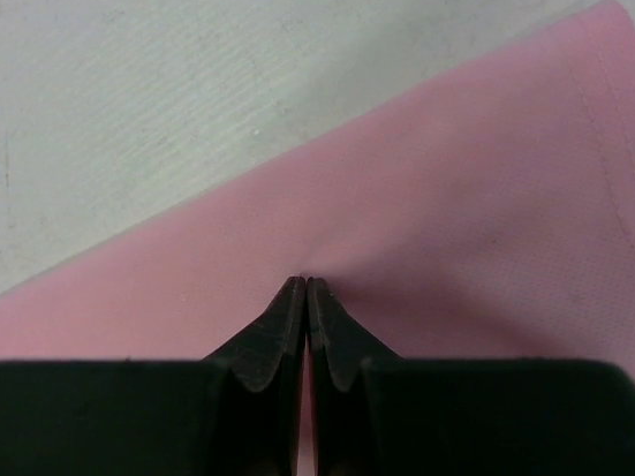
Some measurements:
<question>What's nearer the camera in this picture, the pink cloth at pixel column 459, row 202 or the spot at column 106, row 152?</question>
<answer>The pink cloth at pixel column 459, row 202.</answer>
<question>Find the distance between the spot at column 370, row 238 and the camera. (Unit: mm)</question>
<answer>140 millimetres.</answer>
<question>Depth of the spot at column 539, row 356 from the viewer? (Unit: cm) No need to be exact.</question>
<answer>14 centimetres.</answer>
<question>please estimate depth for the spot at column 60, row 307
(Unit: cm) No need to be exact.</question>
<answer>17 centimetres.</answer>
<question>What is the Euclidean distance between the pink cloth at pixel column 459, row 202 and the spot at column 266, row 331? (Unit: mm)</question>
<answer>72 millimetres.</answer>
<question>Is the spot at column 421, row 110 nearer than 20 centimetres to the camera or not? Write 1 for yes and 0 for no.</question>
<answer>1</answer>
